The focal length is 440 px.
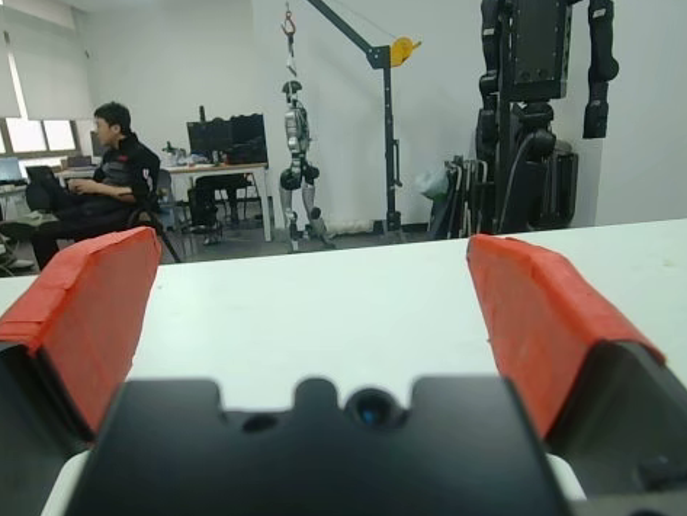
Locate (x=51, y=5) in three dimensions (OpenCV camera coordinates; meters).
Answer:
(-3.123, -2.706, 4.595)

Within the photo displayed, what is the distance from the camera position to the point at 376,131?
3322 mm

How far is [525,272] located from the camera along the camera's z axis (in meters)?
0.10

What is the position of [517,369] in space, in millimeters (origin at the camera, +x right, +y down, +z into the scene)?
(41, 27, 105)

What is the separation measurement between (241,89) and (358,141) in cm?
207.9

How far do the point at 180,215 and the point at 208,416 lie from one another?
426.7cm

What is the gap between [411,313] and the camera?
0.43m

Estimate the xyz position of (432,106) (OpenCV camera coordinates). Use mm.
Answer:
(635, -1088, 3278)

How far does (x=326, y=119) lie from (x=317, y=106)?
11.3 cm

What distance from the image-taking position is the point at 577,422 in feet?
0.28

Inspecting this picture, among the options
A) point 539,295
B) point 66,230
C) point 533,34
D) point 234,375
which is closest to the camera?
point 539,295

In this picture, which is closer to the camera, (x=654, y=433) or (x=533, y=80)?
(x=654, y=433)

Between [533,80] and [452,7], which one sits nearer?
[533,80]

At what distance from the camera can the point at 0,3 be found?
4.03 metres

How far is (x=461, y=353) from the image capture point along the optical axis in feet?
1.13

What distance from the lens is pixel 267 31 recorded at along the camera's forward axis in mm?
3221

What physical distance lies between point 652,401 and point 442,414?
3.9 cm

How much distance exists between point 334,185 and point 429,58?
110.7cm

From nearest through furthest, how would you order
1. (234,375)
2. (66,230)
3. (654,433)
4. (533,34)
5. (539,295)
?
(654,433)
(539,295)
(234,375)
(533,34)
(66,230)

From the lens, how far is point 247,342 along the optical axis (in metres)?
0.39

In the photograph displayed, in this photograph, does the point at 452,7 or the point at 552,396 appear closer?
the point at 552,396

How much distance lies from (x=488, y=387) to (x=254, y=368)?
30.2 cm

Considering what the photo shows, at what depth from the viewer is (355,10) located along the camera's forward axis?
10.595 feet
